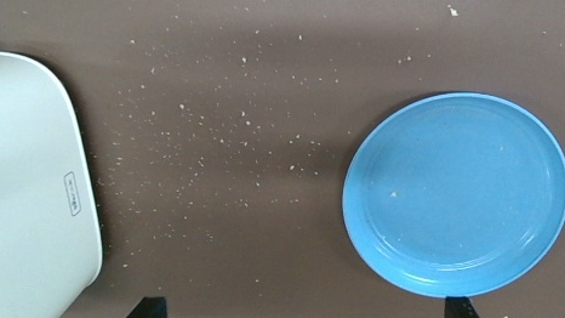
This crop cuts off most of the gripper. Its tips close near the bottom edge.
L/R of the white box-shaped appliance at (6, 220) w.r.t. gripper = left
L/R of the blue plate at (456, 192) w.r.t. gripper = right
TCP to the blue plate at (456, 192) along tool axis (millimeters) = 262
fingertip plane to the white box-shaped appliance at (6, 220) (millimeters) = 150
